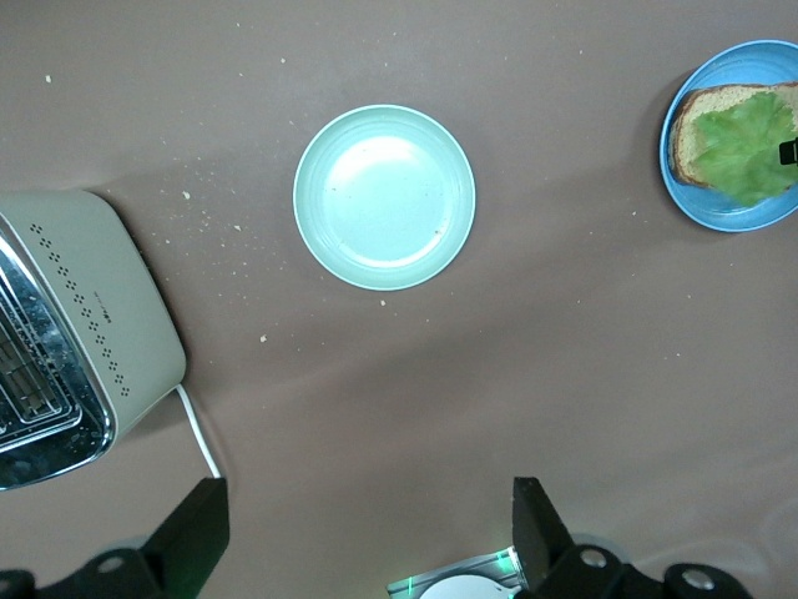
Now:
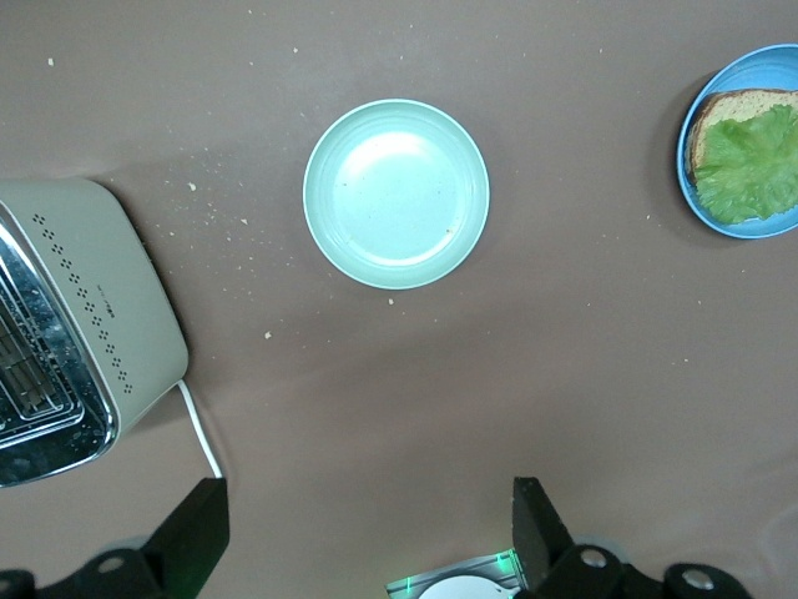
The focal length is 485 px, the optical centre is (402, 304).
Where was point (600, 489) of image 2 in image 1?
[597, 486]
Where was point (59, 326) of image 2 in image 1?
[56, 331]
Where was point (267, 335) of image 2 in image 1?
[263, 338]
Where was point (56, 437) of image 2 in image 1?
[55, 439]
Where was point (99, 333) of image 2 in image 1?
[95, 338]
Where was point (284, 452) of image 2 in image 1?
[283, 454]
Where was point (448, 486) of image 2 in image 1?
[445, 485]
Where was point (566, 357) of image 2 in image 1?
[558, 354]
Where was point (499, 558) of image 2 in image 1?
[499, 557]
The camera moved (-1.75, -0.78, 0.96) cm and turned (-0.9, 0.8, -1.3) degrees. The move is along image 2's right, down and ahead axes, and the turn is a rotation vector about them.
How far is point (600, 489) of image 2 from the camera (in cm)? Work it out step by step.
In image 1: (597, 486)
Lens distortion: small
With the camera's turn undone = (597, 486) rotated by (0.9, -0.8, 1.3) degrees = (584, 481)
Parallax in x = 584 - 600 = -16 px
Pixels from centre = 584 - 402 = 182 px
Depth = (focal length × move right - pixels from centre × move ahead) / parallax = (485 × (-1.75) - 182 × 0.96) / (-16) = (-848.75 - 174.72) / (-16) = -1023.47 / (-16) = 64.0 cm
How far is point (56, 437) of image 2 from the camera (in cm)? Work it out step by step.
In image 1: (55, 439)
Lens distortion: small
With the camera's turn undone = (55, 439) rotated by (0.9, -0.8, 1.3) degrees = (43, 424)
Parallax in x = 43 - 56 = -13 px
Pixels from centre = 43 - 402 = -359 px
Depth = (focal length × move right - pixels from centre × move ahead) / parallax = (485 × (-1.75) - (-359) × 0.96) / (-13) = (-848.75 - (-344.64)) / (-13) = -504.11 / (-13) = 38.8 cm
